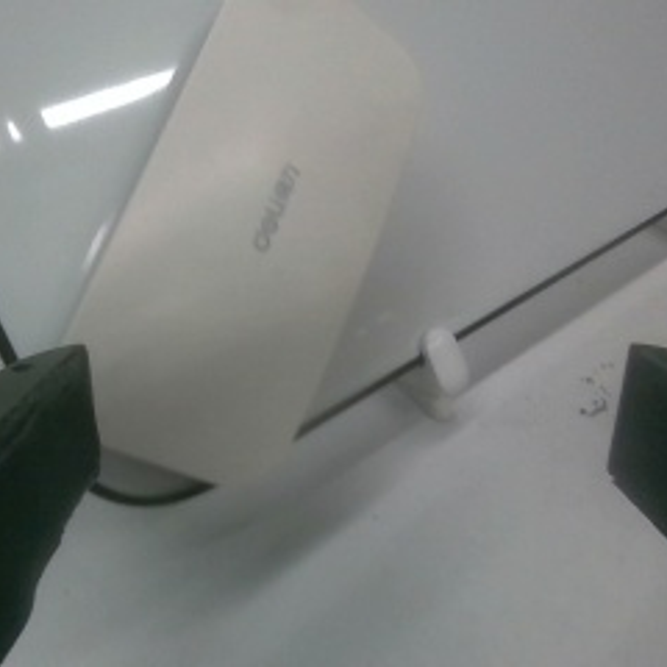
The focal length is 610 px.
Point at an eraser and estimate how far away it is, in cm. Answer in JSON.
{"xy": [251, 251], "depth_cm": 14.8}
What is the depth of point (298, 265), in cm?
15.2
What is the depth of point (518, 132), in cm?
21.6
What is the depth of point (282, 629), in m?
0.17
